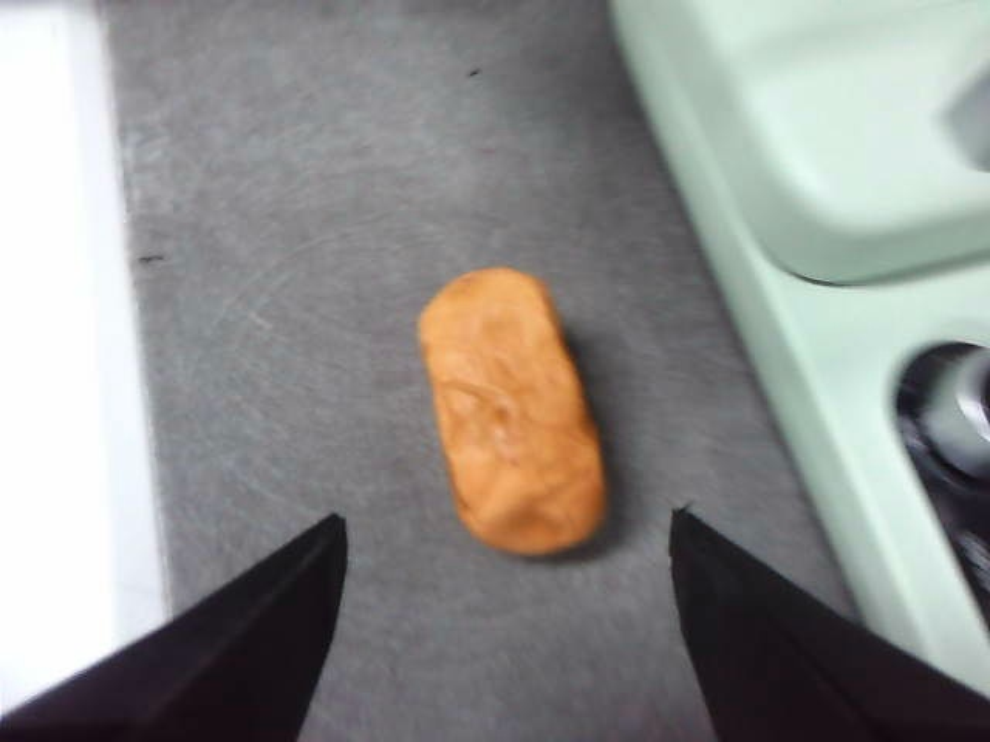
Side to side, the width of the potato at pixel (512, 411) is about five centimetres.
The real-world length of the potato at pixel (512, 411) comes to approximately nine centimetres.
